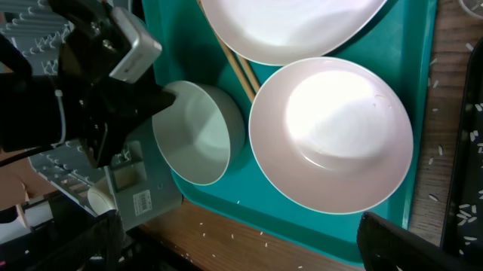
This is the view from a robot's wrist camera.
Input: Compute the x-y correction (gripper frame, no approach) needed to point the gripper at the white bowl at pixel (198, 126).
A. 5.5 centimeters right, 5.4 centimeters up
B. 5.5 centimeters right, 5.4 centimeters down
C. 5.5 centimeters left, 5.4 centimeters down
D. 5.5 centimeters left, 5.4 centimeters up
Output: C
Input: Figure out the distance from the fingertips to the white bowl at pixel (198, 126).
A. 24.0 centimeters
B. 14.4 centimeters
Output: A
